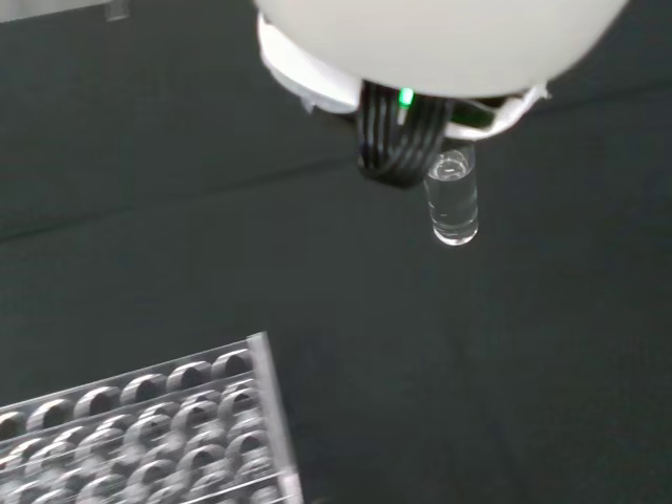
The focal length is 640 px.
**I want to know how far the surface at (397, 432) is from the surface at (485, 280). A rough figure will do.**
0.14 metres

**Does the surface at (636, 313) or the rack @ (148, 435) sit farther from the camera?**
the surface at (636, 313)

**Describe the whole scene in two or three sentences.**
A rounded white device with a small green light and a loop of black cables comes in from the top of the view. Just below it is a clear cylindrical vial containing a clear liquid. A transparent rack with rows of round holes sits at the lower left on a dark surface.

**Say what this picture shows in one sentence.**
A white robotic device with black cables is above a dark surface, with a clear vial of liquid just below it and a clear rack with round holes nearby.

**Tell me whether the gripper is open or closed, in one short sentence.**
I can't tell for sure, because the gripper's jaws are mostly hidden behind its white housing.

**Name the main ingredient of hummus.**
Chickpeas

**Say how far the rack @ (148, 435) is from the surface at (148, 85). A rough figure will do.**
0.37 metres

